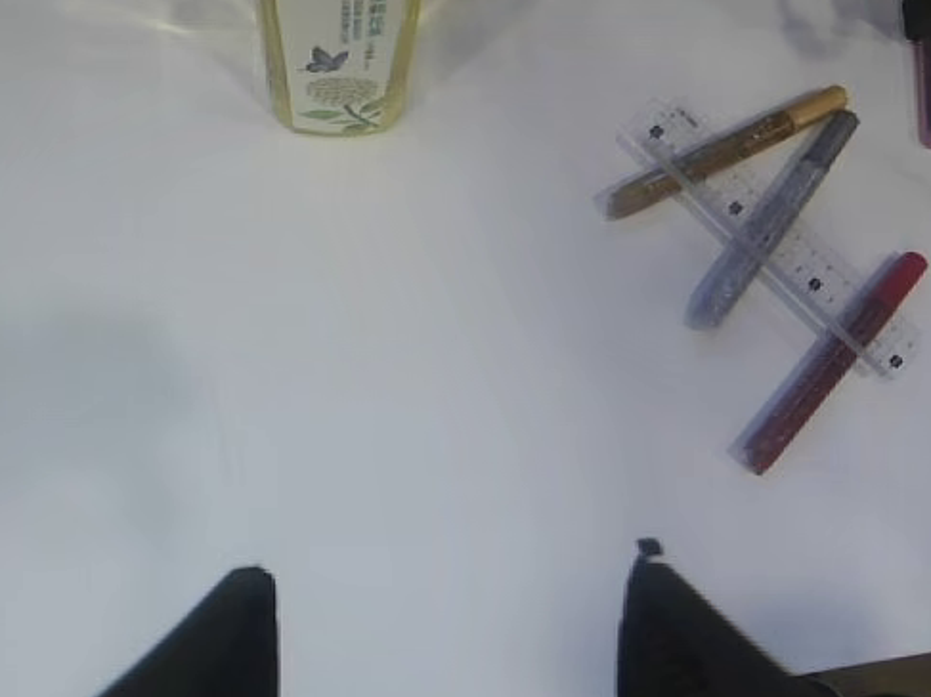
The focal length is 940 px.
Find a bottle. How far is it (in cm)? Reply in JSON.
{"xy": [341, 46], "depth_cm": 34.4}
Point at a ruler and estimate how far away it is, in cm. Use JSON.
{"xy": [801, 262], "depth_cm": 44.6}
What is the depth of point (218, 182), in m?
0.418
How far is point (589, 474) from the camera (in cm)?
41.9
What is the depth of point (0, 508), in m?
0.387
